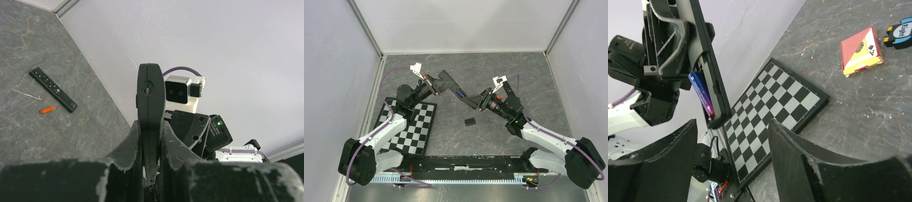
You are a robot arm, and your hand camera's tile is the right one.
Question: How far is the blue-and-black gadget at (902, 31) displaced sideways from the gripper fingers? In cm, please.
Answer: 29.5 cm right.

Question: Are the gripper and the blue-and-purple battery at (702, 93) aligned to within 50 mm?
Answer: Yes.

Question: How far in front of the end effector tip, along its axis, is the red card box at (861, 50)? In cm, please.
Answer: 22.6 cm.

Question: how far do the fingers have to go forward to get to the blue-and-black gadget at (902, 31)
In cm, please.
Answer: 21.5 cm.

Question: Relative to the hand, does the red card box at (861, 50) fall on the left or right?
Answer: Right.

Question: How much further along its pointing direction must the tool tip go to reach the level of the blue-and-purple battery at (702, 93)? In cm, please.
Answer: 1.7 cm.

